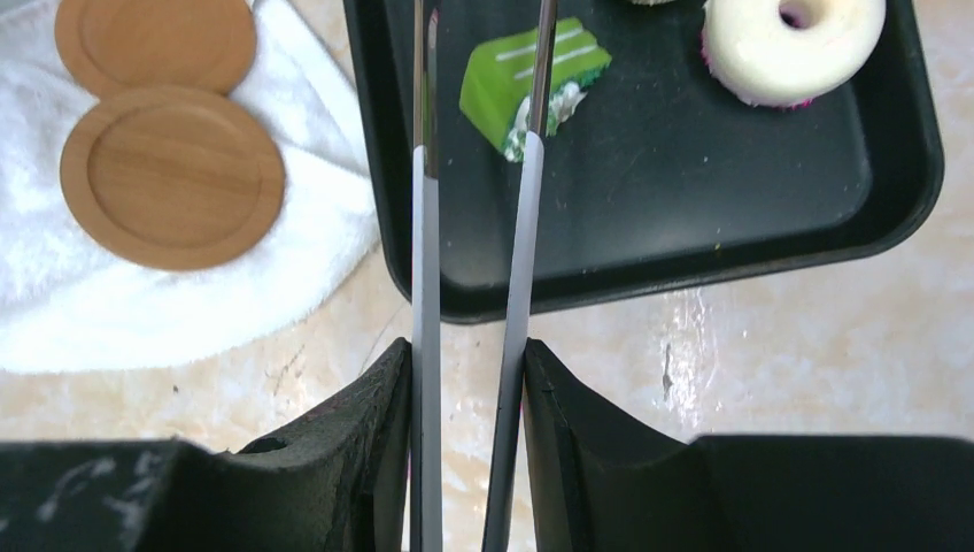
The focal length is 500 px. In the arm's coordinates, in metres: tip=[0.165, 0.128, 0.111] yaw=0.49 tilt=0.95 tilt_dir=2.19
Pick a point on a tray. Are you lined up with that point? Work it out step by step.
Tray: at (708, 190)
Spot straight below the gripper: (512, 334)
Error right in the image ≈ 0.094 m
Error up in the image ≈ 0.069 m
Image right, in the arm's axes = (cos(yaw), sin(yaw)) = (cos(0.49), sin(0.49)) = (0.882, 0.471)
Image up, in the arm's axes = (-sin(yaw), cos(yaw)) = (-0.471, 0.882)
Move = error right × image right + error up × image up = 0.094 × (0.882, 0.471) + 0.069 × (-0.471, 0.882) = (0.050, 0.105) m
Target = tip + move = (0.165, 0.128) + (0.050, 0.105) = (0.215, 0.233) m
Length of the move = √(0.050² + 0.105²) = 0.116 m
Lined up (within 0.02 m)? 0.116 ≥ 0.02, so no
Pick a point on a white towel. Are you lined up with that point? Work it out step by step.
White towel: at (99, 313)
Spot straight below the gripper: (512, 334)
Error right in the image ≈ -0.200 m
Error up in the image ≈ 0.008 m
Image right, in the arm's axes = (cos(yaw), sin(yaw)) = (cos(0.49), sin(0.49)) = (0.882, 0.471)
Image up, in the arm's axes = (-sin(yaw), cos(yaw)) = (-0.471, 0.882)
Move = error right × image right + error up × image up = -0.200 × (0.882, 0.471) + 0.008 × (-0.471, 0.882) = (-0.180, -0.087) m
Target = tip + move = (0.165, 0.128) + (-0.180, -0.087) = (-0.015, 0.041) m
Length of the move = √((-0.180)² + (-0.087)²) = 0.200 m
Lined up (within 0.02 m)? 0.200 ≥ 0.02, so no
